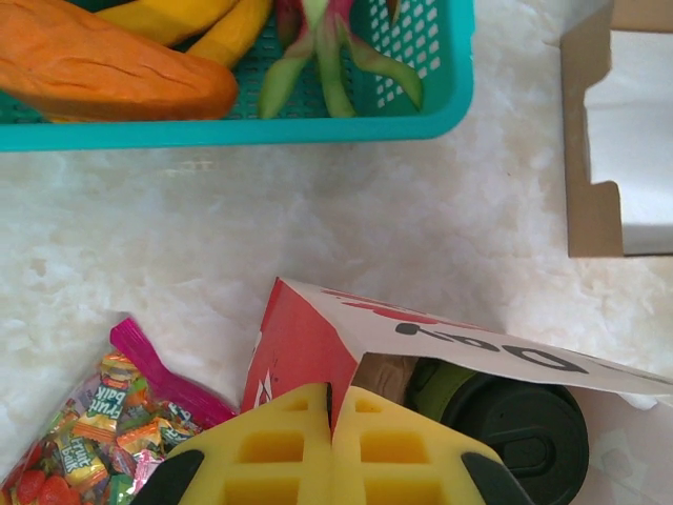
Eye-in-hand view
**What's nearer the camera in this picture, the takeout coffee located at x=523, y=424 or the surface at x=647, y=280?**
The takeout coffee located at x=523, y=424 is closer.

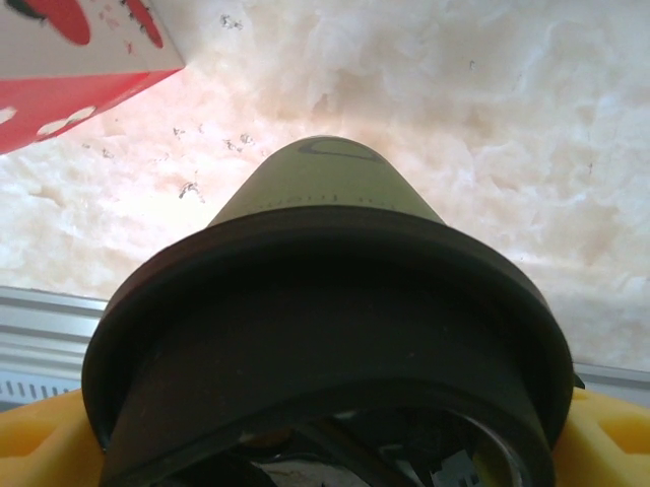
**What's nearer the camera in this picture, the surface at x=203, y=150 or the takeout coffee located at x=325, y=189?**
The takeout coffee located at x=325, y=189 is closer.

